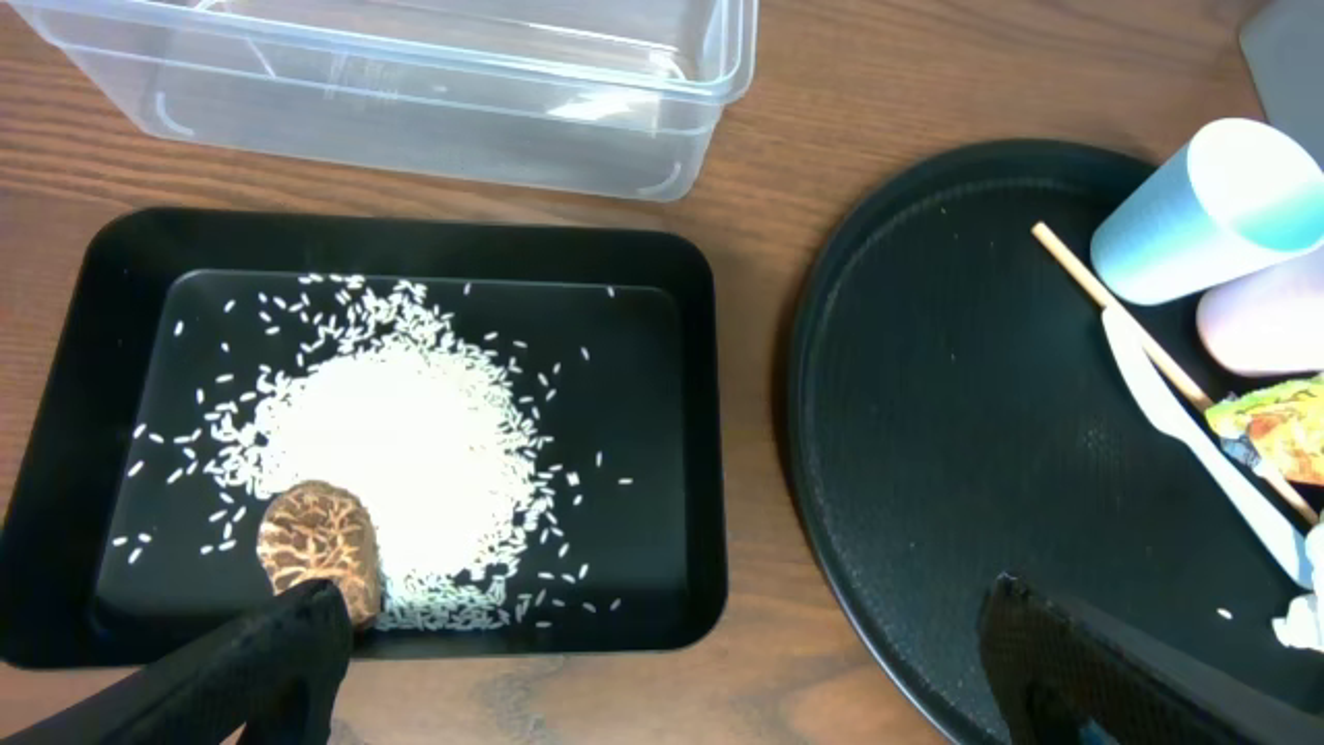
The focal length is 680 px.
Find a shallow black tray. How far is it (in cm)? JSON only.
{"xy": [981, 458], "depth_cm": 34.5}
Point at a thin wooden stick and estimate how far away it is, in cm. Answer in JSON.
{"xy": [1064, 255], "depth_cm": 38.9}
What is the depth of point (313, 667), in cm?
8.7
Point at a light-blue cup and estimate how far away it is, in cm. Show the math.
Position in the image: (1211, 220)
Edges: (1183, 150), (1230, 281)
Apparent span = sqrt((1230 - 1183)**2 + (281 - 150)**2) = 139 px
True span ~ 7.0 cm
Depth = focal length * true span / apparent span = 680 * 7.0 / 139 = 34.2 cm
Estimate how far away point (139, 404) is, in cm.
29.7
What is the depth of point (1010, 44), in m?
0.454
